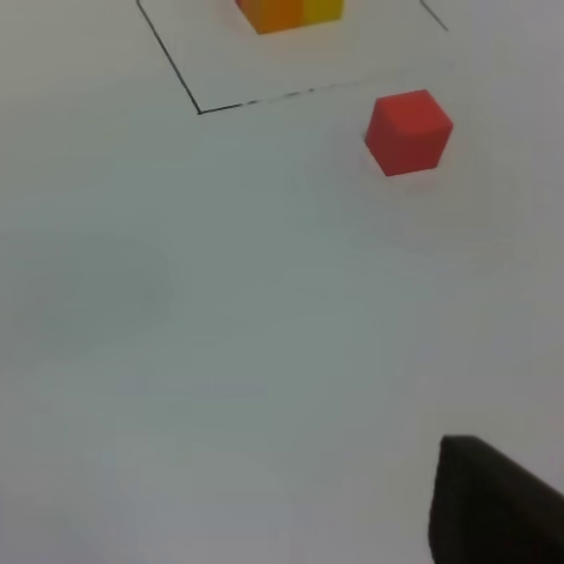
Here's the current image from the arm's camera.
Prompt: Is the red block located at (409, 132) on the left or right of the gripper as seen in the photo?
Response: Right!

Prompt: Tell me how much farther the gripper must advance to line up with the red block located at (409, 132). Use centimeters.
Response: Something like 37.2 cm.

